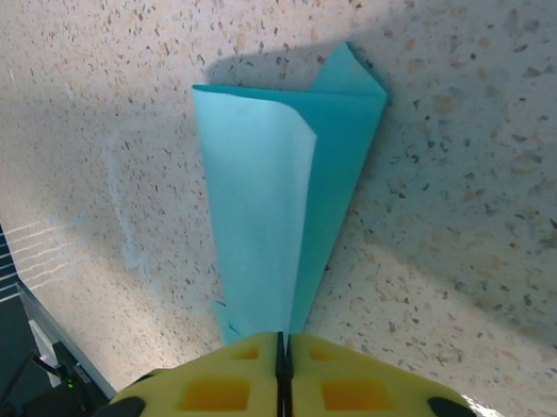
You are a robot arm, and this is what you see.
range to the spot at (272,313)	15.8 cm.
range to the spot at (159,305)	24.6 cm.
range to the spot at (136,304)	27.8 cm.
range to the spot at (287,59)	11.5 cm.
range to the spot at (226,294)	17.8 cm.
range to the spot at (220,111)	13.6 cm.
